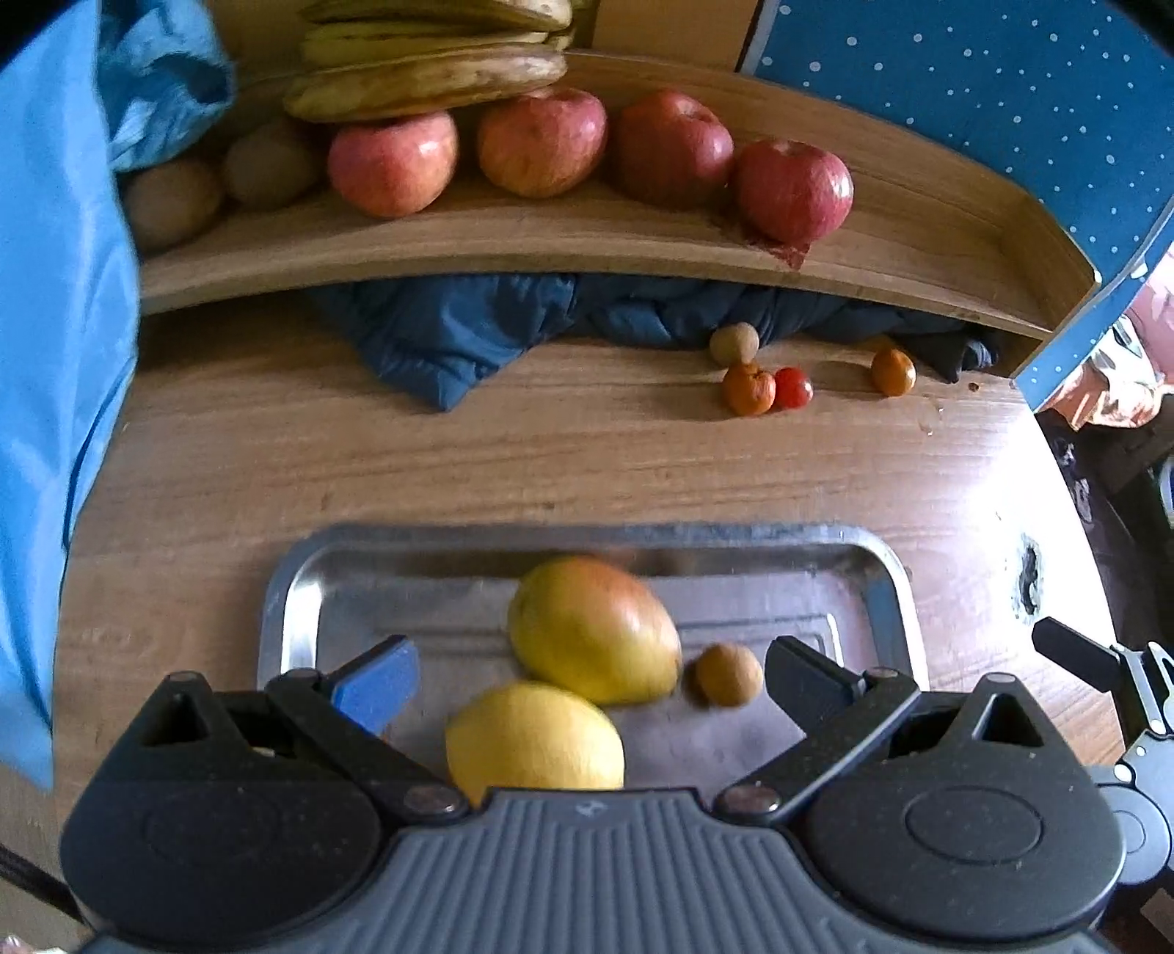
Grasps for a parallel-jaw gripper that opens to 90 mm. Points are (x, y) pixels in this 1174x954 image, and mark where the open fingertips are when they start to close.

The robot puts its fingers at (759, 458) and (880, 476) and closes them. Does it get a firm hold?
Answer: No

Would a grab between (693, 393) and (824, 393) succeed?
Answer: Yes

